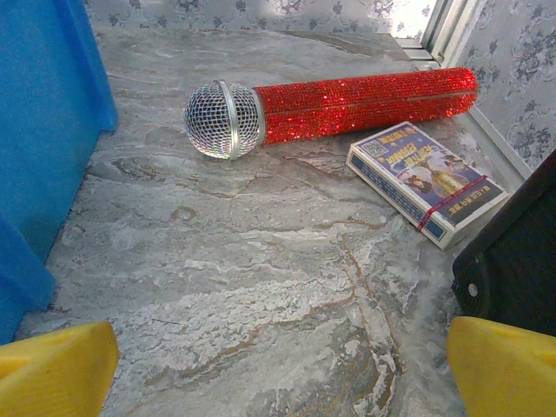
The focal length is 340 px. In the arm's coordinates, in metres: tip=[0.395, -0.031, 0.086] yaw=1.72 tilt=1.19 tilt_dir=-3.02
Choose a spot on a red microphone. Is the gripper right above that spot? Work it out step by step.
Red microphone: pixel (230, 117)
Going straight down, the gripper lands at: (271, 401)
Error right in the image: about -0.027 m
Error up in the image: about 0.141 m
Image right, in the arm's axes = (cos(yaw), sin(yaw)) = (cos(1.72), sin(1.72)) = (-0.149, 0.989)
Image up, in the arm's axes = (-sin(yaw), cos(yaw)) = (-0.989, -0.149)
Move = error right * image right + error up * image up = -0.027 * (-0.149, 0.989) + 0.141 * (-0.989, -0.149) = (-0.135, -0.048) m
Goal = tip + move = (0.395, -0.031) + (-0.135, -0.048) = (0.260, -0.079) m
Length of the move = sqrt((-0.135)^2 + (-0.048)^2) = 0.143 m
Lined up (within 0.02 m)? 0.143 >= 0.02, so no
